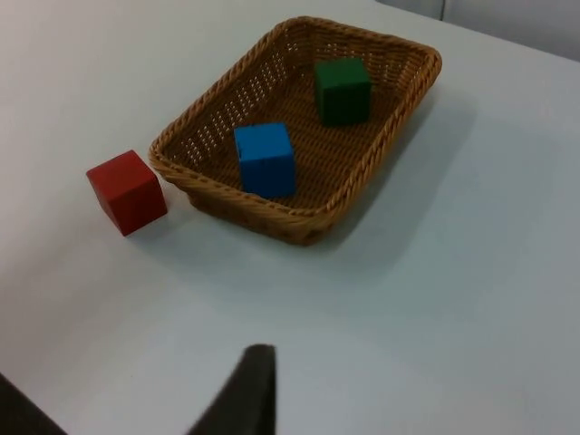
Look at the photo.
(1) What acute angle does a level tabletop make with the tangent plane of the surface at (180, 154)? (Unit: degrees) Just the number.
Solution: 75
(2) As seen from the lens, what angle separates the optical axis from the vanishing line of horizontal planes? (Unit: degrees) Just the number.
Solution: 47
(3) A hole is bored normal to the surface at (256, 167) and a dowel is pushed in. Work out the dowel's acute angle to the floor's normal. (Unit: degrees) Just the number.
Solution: 88
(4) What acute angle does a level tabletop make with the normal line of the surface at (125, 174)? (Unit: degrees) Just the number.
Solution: 90
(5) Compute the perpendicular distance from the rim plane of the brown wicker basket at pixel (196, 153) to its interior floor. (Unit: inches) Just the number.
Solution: 2.2
